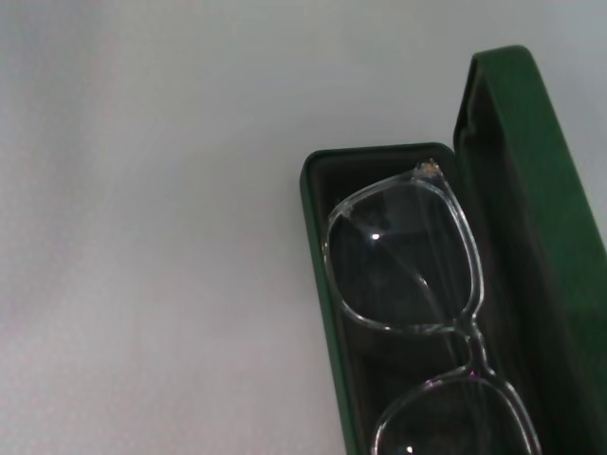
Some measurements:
Need depth of the case near (517, 142) from the camera. Give it in meters. Tell me briefly. 0.171m or so.
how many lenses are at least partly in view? Two
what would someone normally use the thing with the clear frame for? It's worn over the eyes, usually to help someone see better.
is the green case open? Yes, it's open
Camera distance of the spot at pixel (481, 224), in meters? Answer in a sentence. That's 0.213m.
The spot at pixel (397, 420) closer than the spot at pixel (552, 140)? Return a boolean. false
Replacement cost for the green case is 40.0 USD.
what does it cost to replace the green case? 40.0 USD
